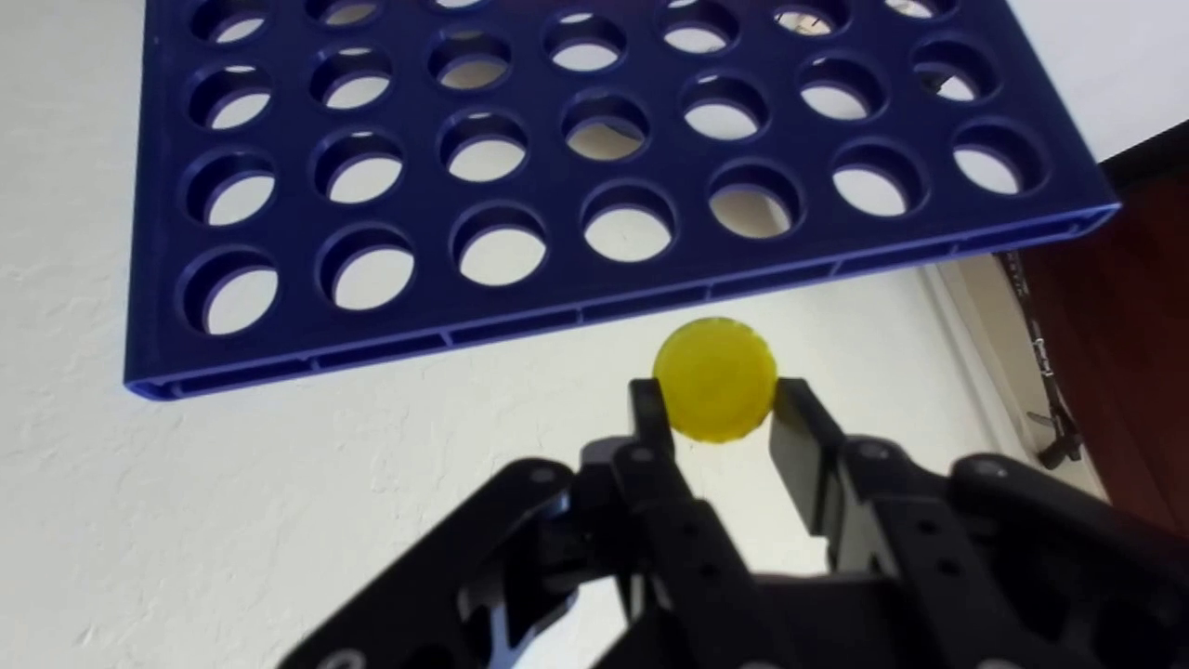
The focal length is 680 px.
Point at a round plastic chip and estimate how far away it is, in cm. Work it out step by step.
Position in the image: (716, 365)
Opposite edges: (697, 321), (738, 438)
Apparent size = sqrt((738 - 697)^2 + (438 - 321)^2) = 124 px
Real size: about 3.0 cm
Depth = focal length * real size / apparent size = 680 * 3.0 / 124 = 16.5 cm
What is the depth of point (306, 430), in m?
0.295
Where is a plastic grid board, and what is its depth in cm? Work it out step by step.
Position in the image: (881, 49)
Opposite edges: (136, 199), (1114, 199)
Apparent size = 1114 - 136 = 978 px
Real size: about 26.0 cm
Depth = focal length * real size / apparent size = 680 * 26.0 / 978 = 18.1 cm
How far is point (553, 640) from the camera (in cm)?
35.1
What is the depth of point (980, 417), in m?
1.212
